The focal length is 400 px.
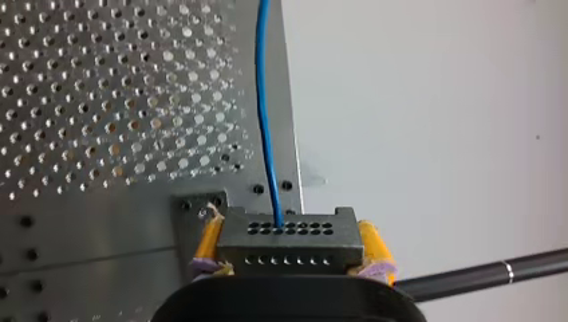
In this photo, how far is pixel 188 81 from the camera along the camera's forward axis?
383 millimetres

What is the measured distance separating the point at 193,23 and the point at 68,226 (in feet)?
0.723

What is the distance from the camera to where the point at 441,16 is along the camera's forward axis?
427 mm

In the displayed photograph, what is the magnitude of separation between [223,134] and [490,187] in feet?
0.996

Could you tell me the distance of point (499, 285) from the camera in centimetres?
49.7

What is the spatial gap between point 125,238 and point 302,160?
0.614 feet

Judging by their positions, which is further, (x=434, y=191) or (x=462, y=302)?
(x=462, y=302)

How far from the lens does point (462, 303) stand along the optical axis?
19.60 inches

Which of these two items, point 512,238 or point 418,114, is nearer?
point 418,114

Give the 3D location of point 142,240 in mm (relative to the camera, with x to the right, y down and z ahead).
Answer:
(-137, 65, 387)

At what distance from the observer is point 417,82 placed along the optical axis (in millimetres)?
428

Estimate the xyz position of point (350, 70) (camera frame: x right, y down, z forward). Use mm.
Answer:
(66, -104, 413)

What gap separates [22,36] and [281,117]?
0.241 meters

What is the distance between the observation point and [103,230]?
0.380 meters

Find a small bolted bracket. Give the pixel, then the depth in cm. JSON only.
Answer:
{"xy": [196, 207], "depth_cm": 38.9}

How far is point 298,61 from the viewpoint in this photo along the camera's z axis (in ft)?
1.323

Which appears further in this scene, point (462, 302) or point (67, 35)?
point (462, 302)

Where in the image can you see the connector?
(290, 242)

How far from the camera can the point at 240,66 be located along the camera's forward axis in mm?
390
